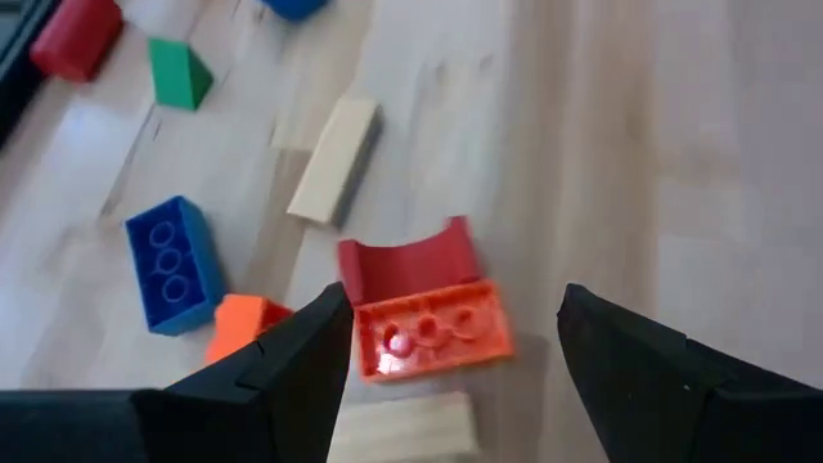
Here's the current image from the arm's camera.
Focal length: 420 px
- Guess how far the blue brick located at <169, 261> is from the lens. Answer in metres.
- roughly 0.208m
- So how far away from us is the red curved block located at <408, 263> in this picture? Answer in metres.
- roughly 0.200m
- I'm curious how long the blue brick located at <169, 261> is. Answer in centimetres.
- roughly 6.7cm
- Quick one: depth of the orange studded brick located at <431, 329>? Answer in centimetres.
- roughly 17.8cm
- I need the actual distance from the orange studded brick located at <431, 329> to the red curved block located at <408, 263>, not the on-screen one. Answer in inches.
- roughly 1.4in
